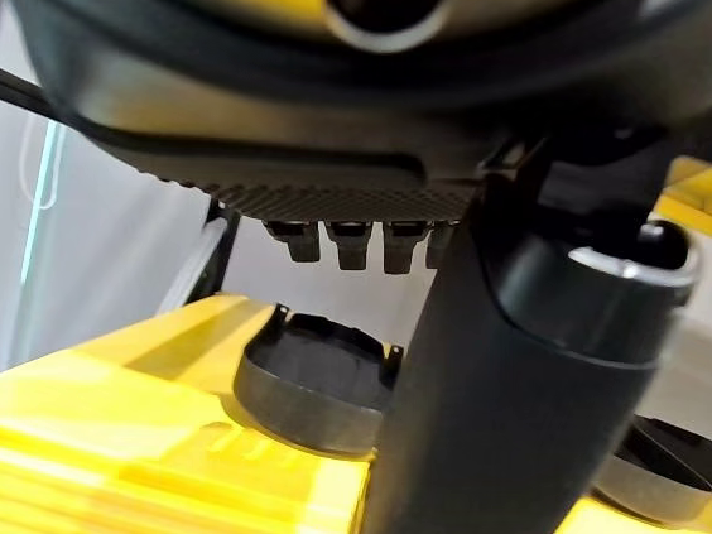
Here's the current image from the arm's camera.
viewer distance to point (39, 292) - 40.4 in
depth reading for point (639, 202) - 2.4 in
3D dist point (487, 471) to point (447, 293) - 1.4 in
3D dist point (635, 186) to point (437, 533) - 3.0 in
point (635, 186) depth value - 2.3 in
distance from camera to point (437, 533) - 3.0 in
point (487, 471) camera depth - 2.7 in
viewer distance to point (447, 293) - 3.1 in
